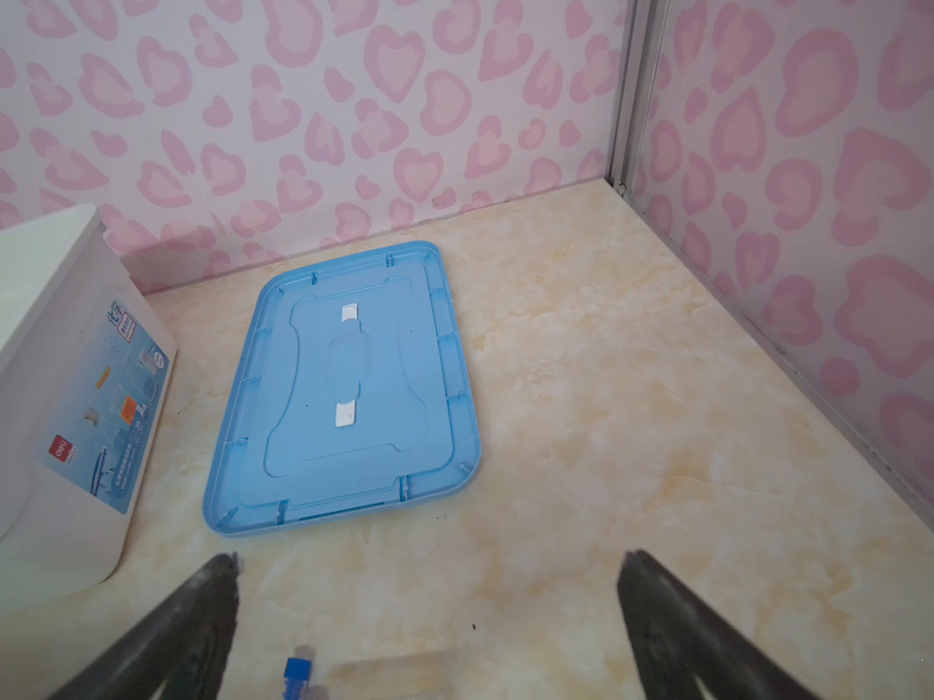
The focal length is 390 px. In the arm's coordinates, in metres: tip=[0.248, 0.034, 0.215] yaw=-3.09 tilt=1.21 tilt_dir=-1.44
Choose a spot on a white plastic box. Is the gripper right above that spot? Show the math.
White plastic box: at (23, 348)
Where the gripper would land: (494, 669)
Gap right in the picture ~ -0.305 m
Gap up in the picture ~ 0.168 m
Picture right, in the arm's axes = (cos(yaw), sin(yaw)) = (cos(-3.09), sin(-3.09)) = (-0.999, -0.052)
Picture up, in the arm's axes = (-sin(yaw), cos(yaw)) = (0.052, -0.999)
Move = gap right * picture right + gap up * picture up = -0.305 * (-0.999, -0.052) + 0.168 * (0.052, -0.999) = (0.313, -0.152) m
Goal = tip + move = (0.248, 0.034) + (0.313, -0.152) = (0.561, -0.118) m
Length of the move = sqrt(0.313**2 + (-0.152)**2) = 0.348 m
Lined up (within 0.02 m)? 0.348 >= 0.02, so no
